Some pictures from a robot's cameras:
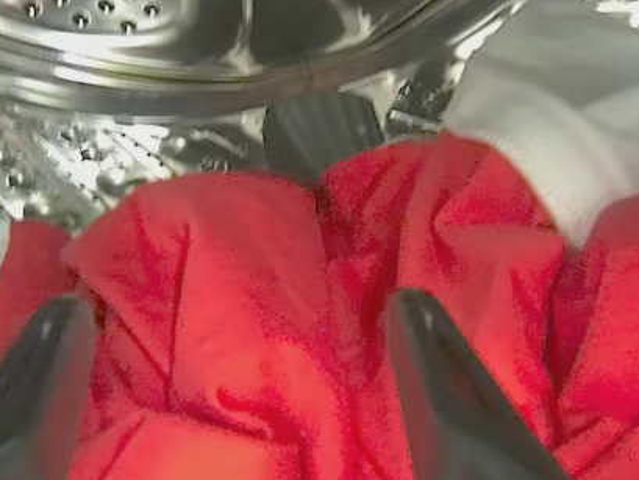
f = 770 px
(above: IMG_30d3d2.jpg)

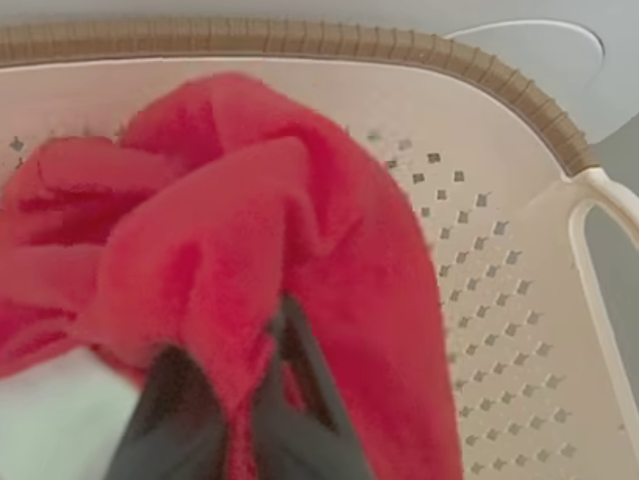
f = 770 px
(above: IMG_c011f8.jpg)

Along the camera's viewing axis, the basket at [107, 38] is 0.258 m out.
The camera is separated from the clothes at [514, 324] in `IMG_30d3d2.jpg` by 0.154 m.
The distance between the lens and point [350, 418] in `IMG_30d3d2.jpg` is 0.147 m.
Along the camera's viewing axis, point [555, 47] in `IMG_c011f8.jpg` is 0.349 m out.
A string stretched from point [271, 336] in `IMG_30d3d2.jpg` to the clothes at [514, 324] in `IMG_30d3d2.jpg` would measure 0.048 m.
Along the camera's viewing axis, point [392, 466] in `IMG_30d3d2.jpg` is 0.142 m out.
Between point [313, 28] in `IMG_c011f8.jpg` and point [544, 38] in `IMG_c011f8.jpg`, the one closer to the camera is point [313, 28] in `IMG_c011f8.jpg`.
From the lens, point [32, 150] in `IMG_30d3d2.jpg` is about 0.376 m away.
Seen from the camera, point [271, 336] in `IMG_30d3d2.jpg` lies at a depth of 0.147 m.
